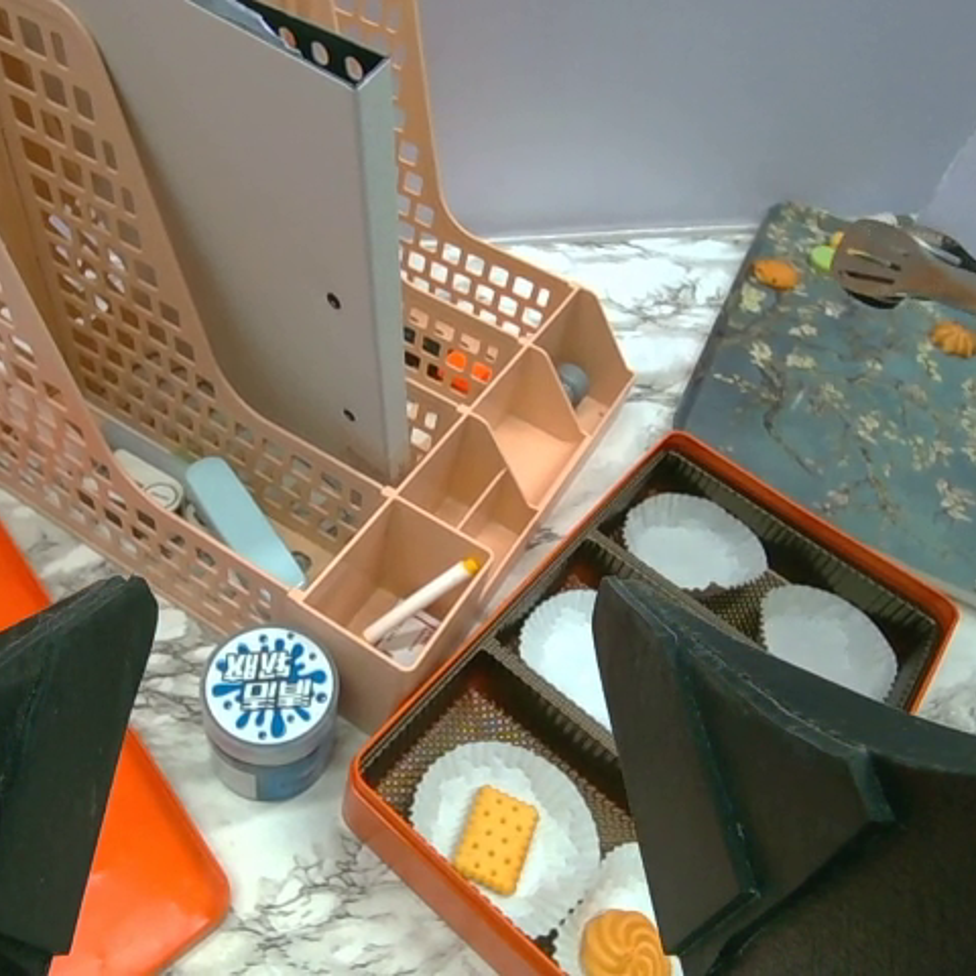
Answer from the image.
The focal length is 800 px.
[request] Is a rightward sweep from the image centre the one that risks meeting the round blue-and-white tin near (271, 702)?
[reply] no
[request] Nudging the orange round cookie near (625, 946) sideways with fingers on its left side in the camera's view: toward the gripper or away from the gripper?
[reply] away from the gripper
